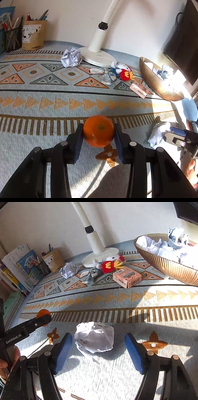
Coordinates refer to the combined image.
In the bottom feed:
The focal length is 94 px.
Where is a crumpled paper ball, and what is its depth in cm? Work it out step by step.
Position in the image: (95, 336)
Edge pixels: (74, 339), (113, 345)
Span in pixels = √((113 - 74)² + (345 - 339)²) = 39 px
True span ≈ 4.9 cm
Distance = focal length · true span / span in pixels = 94 · 4.9 / 39 = 11.8 cm
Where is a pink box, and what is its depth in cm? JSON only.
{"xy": [127, 277], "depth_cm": 18.7}
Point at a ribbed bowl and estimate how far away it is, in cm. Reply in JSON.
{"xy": [172, 269], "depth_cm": 10.8}
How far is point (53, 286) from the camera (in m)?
0.35
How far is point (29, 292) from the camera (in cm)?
47.1
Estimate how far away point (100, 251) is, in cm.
33.9
